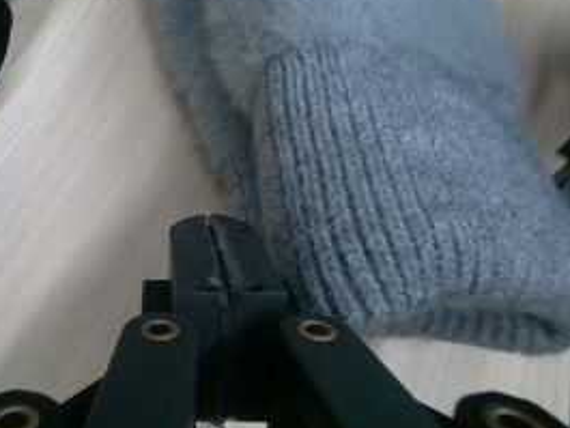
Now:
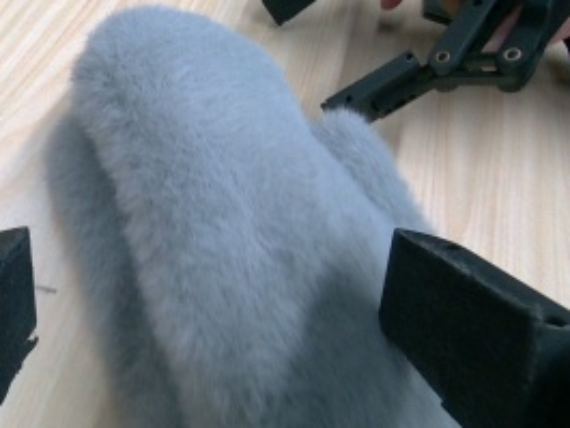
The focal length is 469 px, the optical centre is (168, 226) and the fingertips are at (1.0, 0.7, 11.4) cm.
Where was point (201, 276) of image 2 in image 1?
out of view
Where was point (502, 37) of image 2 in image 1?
out of view
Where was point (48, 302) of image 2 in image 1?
[110, 5]
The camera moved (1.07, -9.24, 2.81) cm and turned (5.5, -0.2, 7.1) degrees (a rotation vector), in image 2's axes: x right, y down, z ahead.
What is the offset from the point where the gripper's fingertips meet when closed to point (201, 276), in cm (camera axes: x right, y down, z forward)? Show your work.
Same point in image 1: out of view, so can't triangulate
Depth by eye ≈ 11.5 cm
Right of the camera = (x − centre x) × depth / focal length = (201 − 168) × 11.5 / 469 = 0.8 cm
Down from the camera = (y − centre y) × depth / focal length = (276 − 226) × 11.5 / 469 = 1.2 cm
From the fingertips = (right, down, depth) − fingertips = (0.8, 1.2, 11.5) − (1.0, 0.7, 11.4) = (-0.2, 0.5, 0.1) cm
Would closing now pinch that exact spot? yes
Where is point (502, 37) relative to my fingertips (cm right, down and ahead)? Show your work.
Same point in image 1: out of view, so can't triangulate
Depth by eye ≈ 17.6 cm
Right of the camera ≈ 12.7 cm
Down from the camera ≈ -7.2 cm
From the fingertips = (right, down, depth) − fingertips = (12.7, -7.2, 17.6) − (1.0, 0.7, 11.4) = (11.7, -7.9, 6.2) cm
Would closing now pinch that exact spot? no
